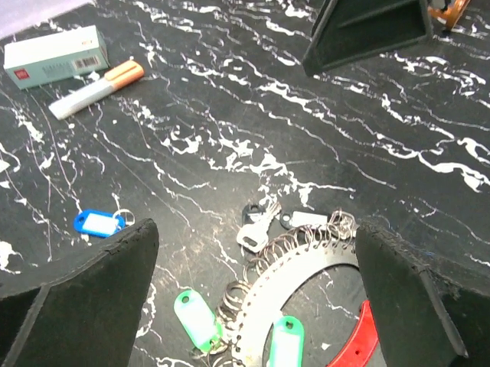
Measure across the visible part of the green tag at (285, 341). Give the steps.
Physical span ≈ 2.1 cm
Opposite edges: (272, 340), (302, 343)
Span in the image = sqrt((302 - 272)^2 + (343 - 340)^2) = 30 px
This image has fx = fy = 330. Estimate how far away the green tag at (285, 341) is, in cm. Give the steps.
Depth = focal length * physical span / span in the image = 330 * 2.1 / 30 = 23.1 cm
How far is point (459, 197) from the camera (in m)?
0.303
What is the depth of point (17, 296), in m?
0.064
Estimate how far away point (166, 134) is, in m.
0.360
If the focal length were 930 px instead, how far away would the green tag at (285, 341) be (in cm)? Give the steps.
Depth = focal length * physical span / span in the image = 930 * 2.1 / 30 = 65.1 cm
